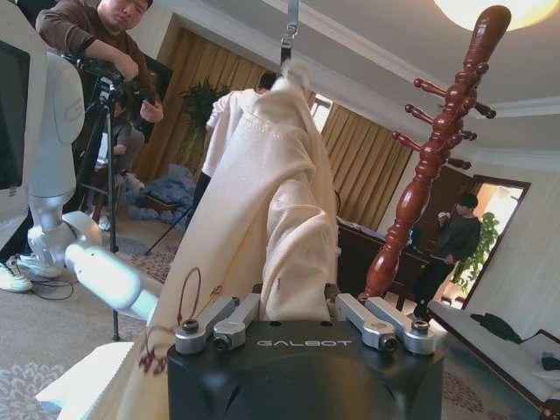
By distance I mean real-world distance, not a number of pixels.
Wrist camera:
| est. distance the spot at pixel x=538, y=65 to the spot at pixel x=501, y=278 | 246 centimeters. |
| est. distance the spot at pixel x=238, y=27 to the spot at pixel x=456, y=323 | 414 centimeters. |
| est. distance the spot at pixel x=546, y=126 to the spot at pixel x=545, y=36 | 134 centimeters. |
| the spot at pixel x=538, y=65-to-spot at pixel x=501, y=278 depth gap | 139 centimeters. |
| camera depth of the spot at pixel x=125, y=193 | 368 centimeters. |
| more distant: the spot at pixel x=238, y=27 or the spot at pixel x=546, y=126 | The spot at pixel x=238, y=27. |
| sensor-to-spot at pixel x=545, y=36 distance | 229 centimeters. |
